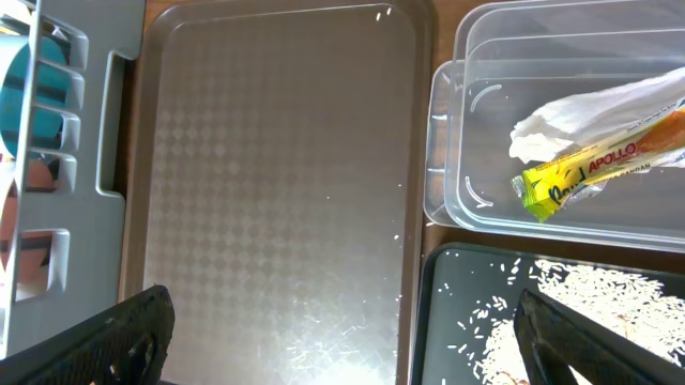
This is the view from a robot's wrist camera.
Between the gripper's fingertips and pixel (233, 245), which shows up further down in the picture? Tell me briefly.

The gripper's fingertips are further down in the picture.

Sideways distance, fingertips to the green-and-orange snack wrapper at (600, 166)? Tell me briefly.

I'd say 17.6 centimetres right.

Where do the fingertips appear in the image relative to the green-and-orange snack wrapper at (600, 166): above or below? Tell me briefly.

The fingertips appear below the green-and-orange snack wrapper at (600, 166) in the image.

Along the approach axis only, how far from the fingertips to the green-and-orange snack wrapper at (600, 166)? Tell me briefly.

14.8 centimetres or so.

